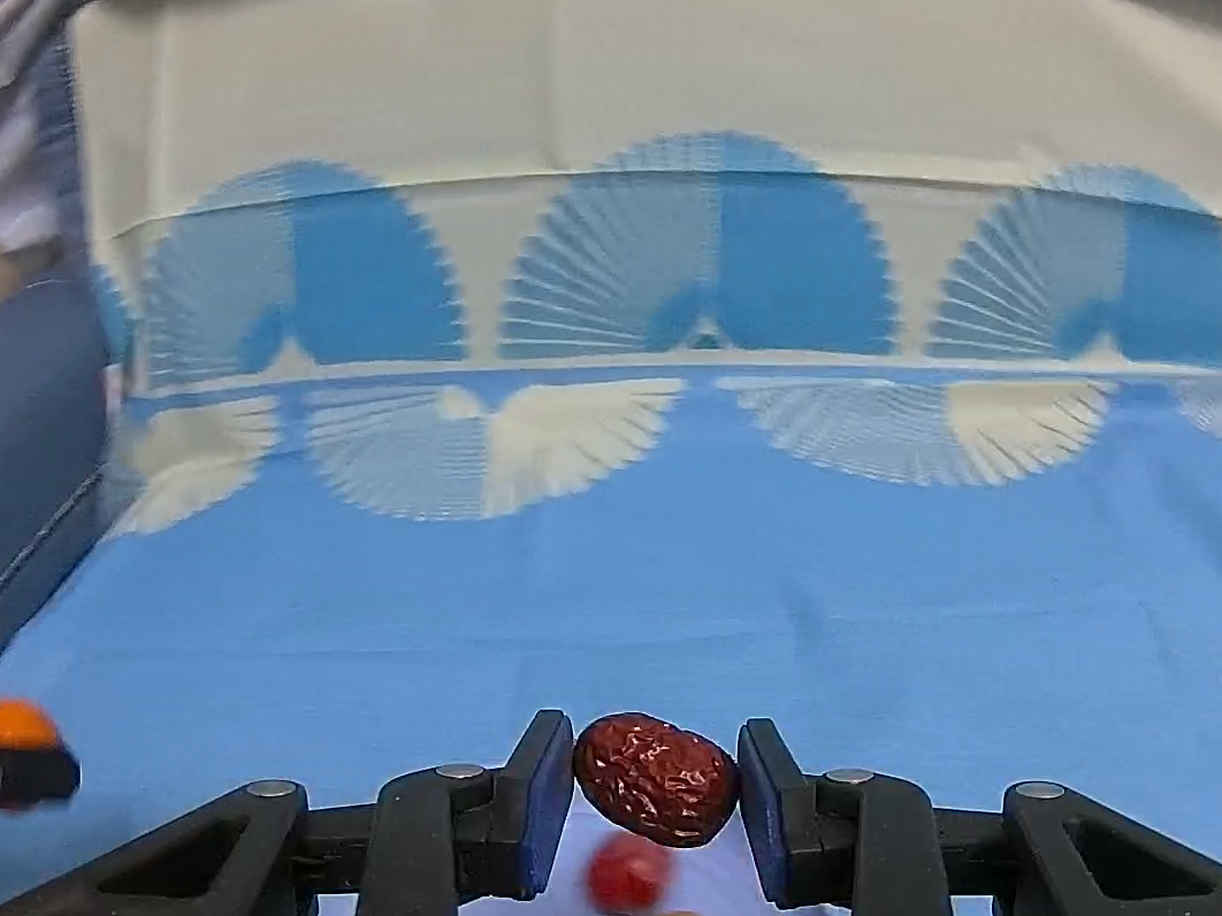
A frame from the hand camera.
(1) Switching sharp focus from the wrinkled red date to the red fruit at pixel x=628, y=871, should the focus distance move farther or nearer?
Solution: farther
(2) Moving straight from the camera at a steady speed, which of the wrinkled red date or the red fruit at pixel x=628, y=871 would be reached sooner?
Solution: the wrinkled red date
